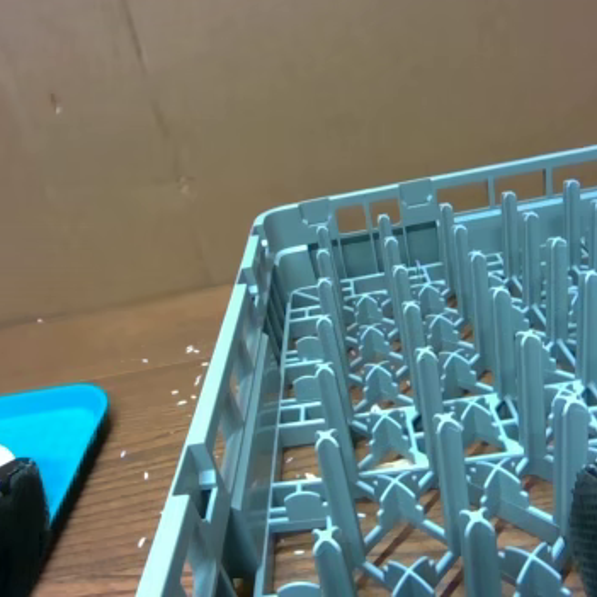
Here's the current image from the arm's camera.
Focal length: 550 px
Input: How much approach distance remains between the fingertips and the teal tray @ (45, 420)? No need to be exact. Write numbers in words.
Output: two hundred ninety-seven millimetres
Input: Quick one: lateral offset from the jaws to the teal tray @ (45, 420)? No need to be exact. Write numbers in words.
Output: left by two hundred twenty millimetres
